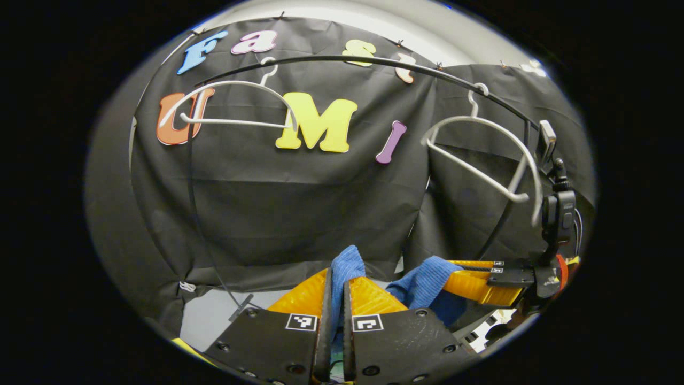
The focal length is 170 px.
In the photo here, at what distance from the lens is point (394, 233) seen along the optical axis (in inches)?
41.91

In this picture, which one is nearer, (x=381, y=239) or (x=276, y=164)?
(x=276, y=164)

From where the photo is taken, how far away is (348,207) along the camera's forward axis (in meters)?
0.90

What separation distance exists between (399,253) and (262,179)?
3.492ft

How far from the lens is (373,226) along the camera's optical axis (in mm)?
1008

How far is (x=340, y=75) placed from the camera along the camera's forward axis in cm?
59.0

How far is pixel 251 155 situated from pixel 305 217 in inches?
16.71

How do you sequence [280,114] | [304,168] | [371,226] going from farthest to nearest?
[371,226] > [304,168] > [280,114]

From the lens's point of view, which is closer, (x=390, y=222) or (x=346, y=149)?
(x=346, y=149)

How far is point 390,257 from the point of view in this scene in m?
1.13

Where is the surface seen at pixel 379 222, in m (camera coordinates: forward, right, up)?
(1.010, 0.243, -0.178)

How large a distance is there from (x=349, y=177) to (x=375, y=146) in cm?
22.3

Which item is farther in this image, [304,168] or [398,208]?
[398,208]

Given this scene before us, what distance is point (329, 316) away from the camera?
0.218 feet

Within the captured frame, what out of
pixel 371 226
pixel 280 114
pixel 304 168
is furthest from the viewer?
pixel 371 226

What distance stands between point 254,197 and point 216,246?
1.335 ft

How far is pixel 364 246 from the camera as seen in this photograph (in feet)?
3.38

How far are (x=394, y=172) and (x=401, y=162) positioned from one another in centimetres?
7.6

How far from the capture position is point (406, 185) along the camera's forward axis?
0.98m

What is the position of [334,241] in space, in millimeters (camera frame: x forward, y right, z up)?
(958, -29, -296)

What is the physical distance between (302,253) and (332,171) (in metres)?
0.56

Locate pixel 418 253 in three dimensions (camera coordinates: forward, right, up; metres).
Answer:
(0.979, 0.517, -0.418)

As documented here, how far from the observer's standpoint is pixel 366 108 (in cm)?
70.4
